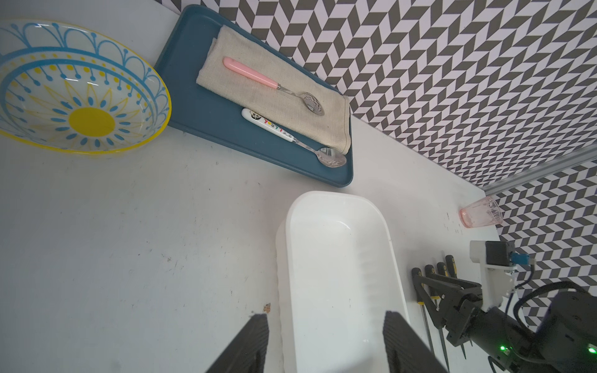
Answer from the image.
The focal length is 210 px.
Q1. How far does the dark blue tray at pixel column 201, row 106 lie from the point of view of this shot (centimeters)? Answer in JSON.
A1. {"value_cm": 29.4}

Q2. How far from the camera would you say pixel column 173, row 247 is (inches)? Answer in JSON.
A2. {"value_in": 8.9}

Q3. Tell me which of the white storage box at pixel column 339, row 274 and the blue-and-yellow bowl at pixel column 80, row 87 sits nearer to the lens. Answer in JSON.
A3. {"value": "blue-and-yellow bowl"}

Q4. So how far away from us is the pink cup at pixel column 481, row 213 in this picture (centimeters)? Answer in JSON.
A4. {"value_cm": 56.6}

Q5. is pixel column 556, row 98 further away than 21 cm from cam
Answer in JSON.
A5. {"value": true}

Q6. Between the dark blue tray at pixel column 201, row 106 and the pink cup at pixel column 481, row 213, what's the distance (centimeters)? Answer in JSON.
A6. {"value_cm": 69.5}

